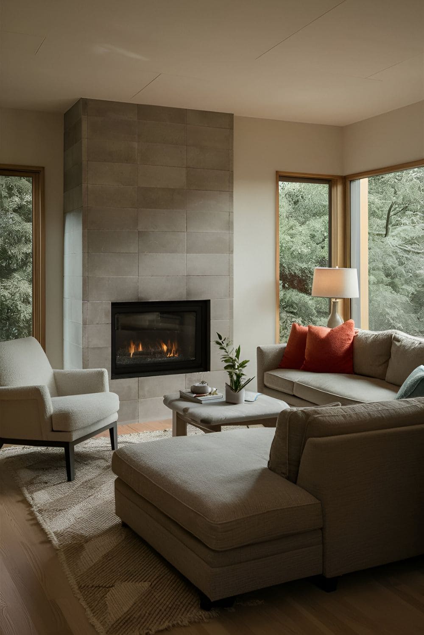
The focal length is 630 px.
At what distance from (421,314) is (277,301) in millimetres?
1384

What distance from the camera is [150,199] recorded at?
18.2 feet

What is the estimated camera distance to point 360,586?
8.72ft

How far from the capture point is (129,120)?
17.9 feet

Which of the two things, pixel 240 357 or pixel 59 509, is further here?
pixel 240 357

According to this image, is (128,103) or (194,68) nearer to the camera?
(194,68)

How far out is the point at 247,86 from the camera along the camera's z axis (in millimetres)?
5059

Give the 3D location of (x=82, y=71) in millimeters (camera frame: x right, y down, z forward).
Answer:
(-942, -1790, 4598)

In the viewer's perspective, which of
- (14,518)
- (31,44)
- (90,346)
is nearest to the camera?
(14,518)

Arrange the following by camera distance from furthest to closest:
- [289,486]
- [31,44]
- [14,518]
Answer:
[31,44]
[14,518]
[289,486]

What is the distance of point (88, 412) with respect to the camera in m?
4.12

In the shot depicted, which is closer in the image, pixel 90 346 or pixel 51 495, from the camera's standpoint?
pixel 51 495

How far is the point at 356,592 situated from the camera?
261 cm

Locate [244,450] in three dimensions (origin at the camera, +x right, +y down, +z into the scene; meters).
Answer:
(0.16, 0.65, 3.10)

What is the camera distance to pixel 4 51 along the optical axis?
13.7 feet

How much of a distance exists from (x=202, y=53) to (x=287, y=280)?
9.02 ft

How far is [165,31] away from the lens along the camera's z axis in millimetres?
3855

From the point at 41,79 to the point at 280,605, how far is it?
13.2ft

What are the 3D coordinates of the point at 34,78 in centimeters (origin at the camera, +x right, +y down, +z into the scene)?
(-132, -179, 471)

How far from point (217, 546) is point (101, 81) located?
3752 millimetres

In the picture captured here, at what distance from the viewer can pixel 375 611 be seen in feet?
8.06

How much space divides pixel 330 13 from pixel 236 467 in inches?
102

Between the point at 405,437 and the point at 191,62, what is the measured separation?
305 cm
